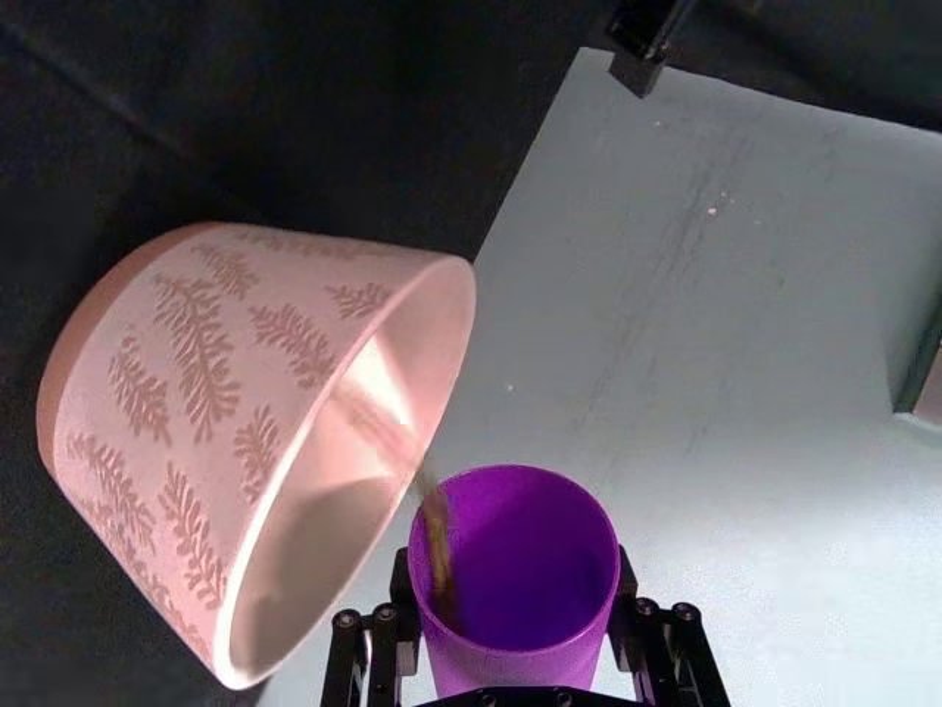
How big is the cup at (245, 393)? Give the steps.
Actual size ≈ 10.0 cm
Edges: (128, 575), (347, 238)
Size in pixels = sqrt((347 - 128)^2 + (575 - 238)^2) = 402 px
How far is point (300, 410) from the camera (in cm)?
11.4
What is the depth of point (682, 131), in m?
0.771
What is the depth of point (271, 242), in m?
0.154
